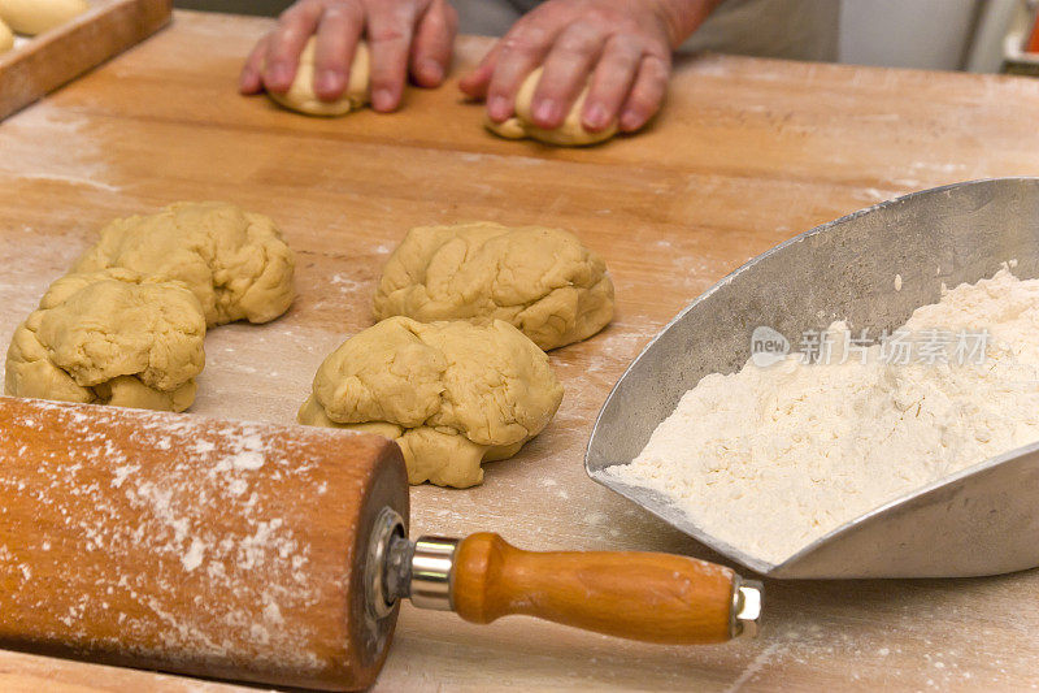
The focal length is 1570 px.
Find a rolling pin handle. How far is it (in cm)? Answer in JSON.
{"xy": [561, 587], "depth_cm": 51.8}
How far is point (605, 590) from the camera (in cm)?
51.3
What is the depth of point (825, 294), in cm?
66.3
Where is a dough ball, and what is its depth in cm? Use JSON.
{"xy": [439, 393], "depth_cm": 63.0}
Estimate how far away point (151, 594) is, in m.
0.521
